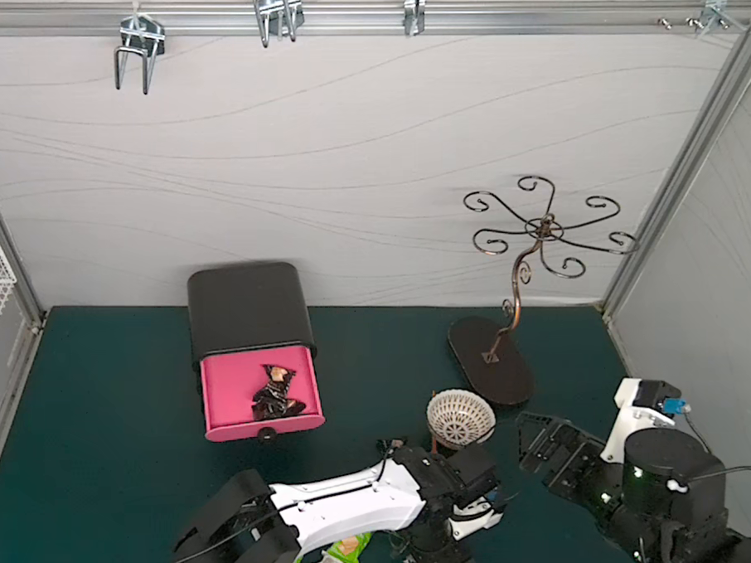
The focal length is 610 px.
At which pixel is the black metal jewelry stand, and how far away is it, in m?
(502, 379), 1.110 m
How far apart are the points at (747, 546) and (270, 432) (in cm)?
58.0
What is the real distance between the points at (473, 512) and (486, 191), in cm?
49.8
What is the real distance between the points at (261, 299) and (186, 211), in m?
0.22
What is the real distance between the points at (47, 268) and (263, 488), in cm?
83.8
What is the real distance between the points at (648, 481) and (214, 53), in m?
0.79
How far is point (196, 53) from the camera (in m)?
0.89
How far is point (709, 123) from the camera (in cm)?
94.9
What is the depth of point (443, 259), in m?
1.18
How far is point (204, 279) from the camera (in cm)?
106.9
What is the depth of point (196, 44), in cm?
88.0
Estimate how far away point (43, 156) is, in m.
1.00
